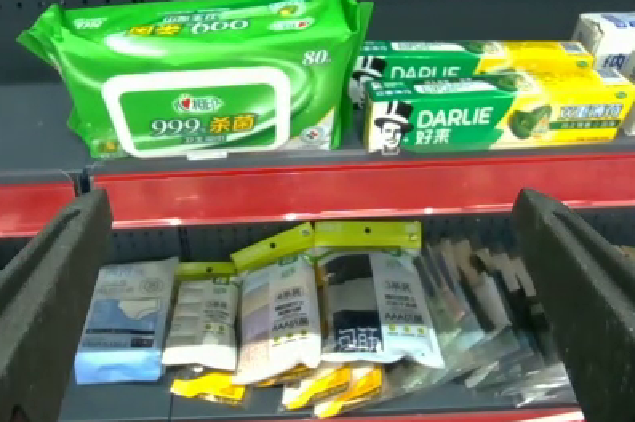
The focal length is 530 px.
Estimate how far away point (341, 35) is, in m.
0.317
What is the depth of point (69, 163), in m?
0.396
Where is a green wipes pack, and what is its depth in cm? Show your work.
Location: (208, 75)
Edge pixels: (67, 87), (352, 63)
Size in pixels = √((352 - 67)² + (87 - 63)²) = 286 px
Physical size ≈ 18.0 cm
Depth = focal length × physical size / size in pixels = 530 × 18.0 / 286 = 33.4 cm
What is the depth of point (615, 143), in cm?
41.8
